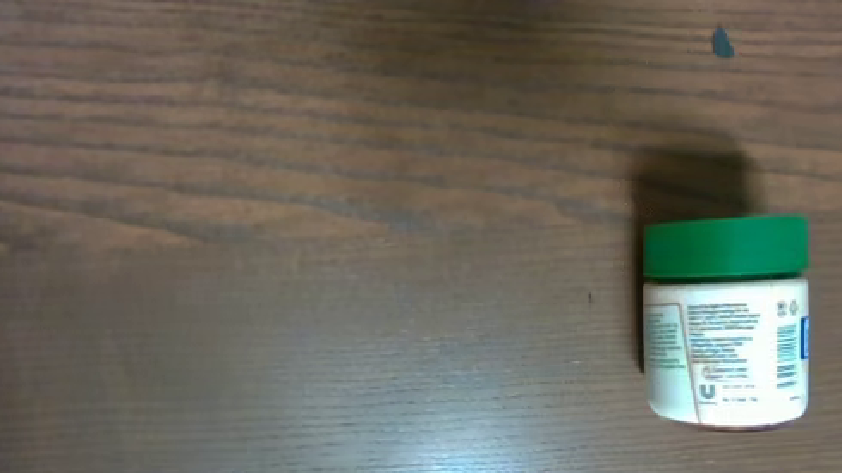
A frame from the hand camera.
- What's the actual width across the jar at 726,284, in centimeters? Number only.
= 6.3
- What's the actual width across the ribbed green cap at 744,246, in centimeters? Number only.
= 2.3
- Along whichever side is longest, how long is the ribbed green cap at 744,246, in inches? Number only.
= 2.4
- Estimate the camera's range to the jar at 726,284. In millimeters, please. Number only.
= 211
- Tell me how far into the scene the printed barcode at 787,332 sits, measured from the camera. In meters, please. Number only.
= 0.213
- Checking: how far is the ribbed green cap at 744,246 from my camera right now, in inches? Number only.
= 8.2
